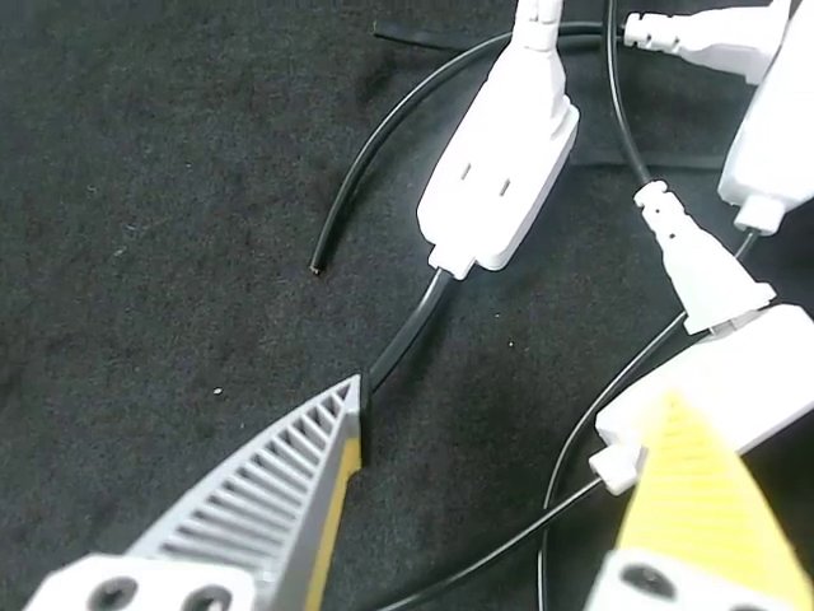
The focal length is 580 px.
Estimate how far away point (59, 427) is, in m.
0.186
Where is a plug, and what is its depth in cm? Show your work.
Location: (501, 162)
Opposite edges: (447, 270), (557, 52)
Size in pixels = sqrt((557 - 447)^2 + (270 - 52)^2) = 244 px
Physical size: about 6.3 cm
Distance = focal length * physical size / size in pixels = 580 * 6.3 / 244 = 15.0 cm
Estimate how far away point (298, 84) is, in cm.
20.6
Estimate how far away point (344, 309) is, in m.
0.180
